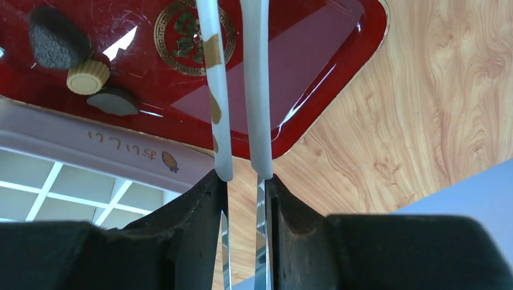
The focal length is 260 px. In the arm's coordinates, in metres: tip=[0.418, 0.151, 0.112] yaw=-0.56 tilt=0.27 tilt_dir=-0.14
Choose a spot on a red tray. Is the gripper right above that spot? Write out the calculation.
Red tray: at (326, 32)
Spot straight below the gripper: (220, 90)
Error right in the image ≈ 0.085 m
Error up in the image ≈ 0.039 m
Image right, in the arm's axes = (cos(yaw), sin(yaw)) = (cos(-0.56), sin(-0.56)) = (0.847, -0.531)
Image up, in the arm's axes = (-sin(yaw), cos(yaw)) = (0.531, 0.847)
Move = error right · image right + error up · image up = 0.085 · (0.847, -0.531) + 0.039 · (0.531, 0.847) = (0.093, -0.012) m
Target = tip + move = (0.418, 0.151) + (0.093, -0.012) = (0.511, 0.139) m
Distance to move = √(0.093² + (-0.012)²) = 0.094 m
Lined up (within 0.02 m)? 0.094 ≥ 0.02, so no
